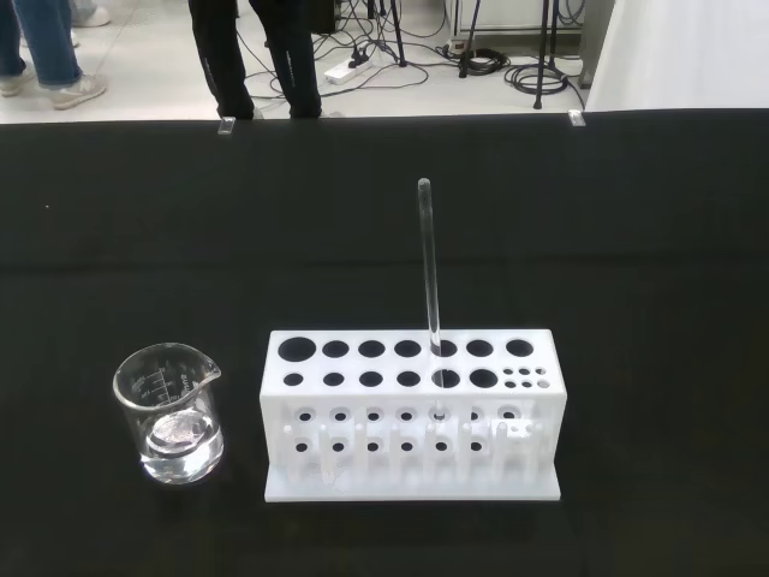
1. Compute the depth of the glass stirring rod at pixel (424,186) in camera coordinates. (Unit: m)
0.467m
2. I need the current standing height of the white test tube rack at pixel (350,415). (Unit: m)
0.086m
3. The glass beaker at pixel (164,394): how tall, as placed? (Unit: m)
0.097m
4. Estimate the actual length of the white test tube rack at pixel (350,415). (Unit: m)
0.225m
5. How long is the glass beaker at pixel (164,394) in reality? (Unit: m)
0.113m
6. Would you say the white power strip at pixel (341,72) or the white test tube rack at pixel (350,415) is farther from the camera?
the white power strip
